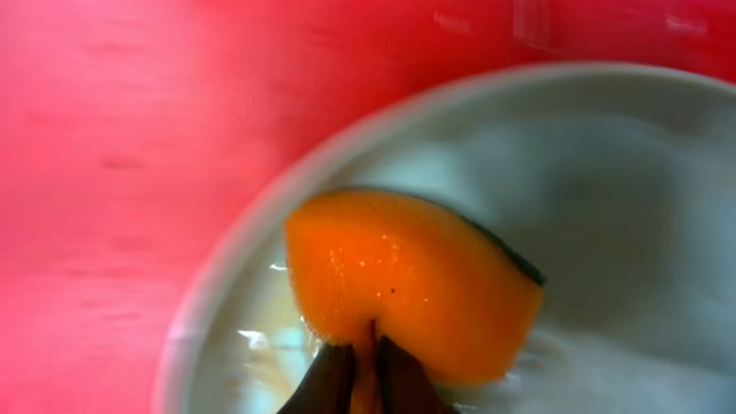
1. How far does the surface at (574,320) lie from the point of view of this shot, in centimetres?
10.6 cm
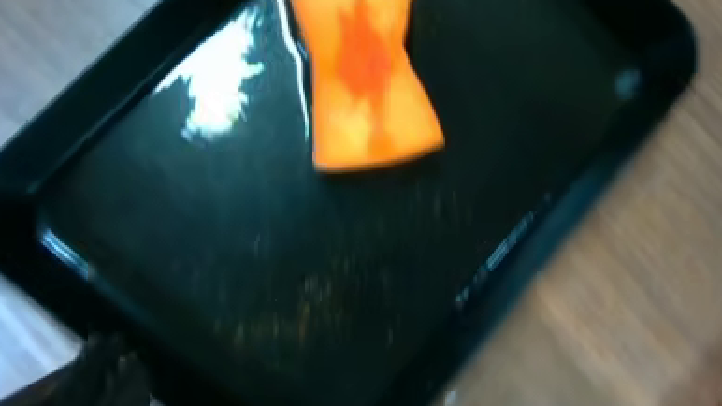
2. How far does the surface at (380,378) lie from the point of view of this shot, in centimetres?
28.5 cm
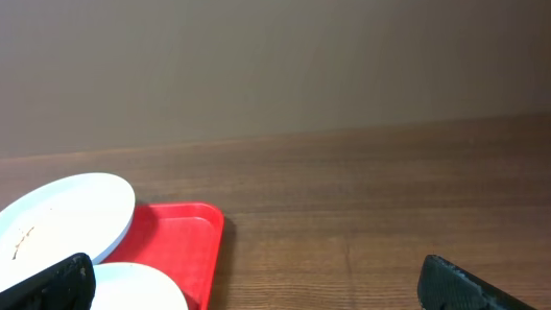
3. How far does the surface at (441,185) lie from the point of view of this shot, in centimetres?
43.5 cm
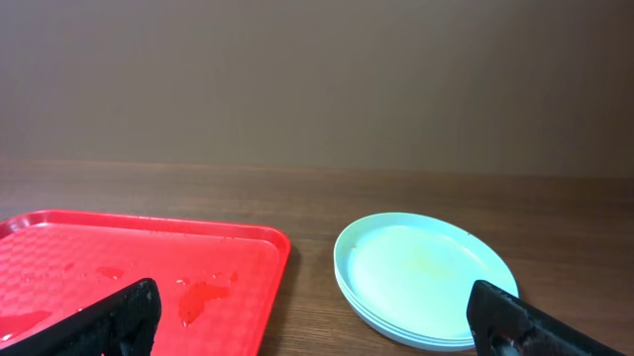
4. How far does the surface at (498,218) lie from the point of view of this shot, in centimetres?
46.7 cm
